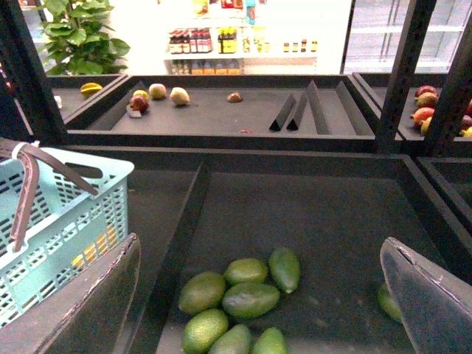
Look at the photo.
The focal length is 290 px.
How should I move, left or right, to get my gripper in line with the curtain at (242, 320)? not in view
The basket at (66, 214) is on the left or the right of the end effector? left
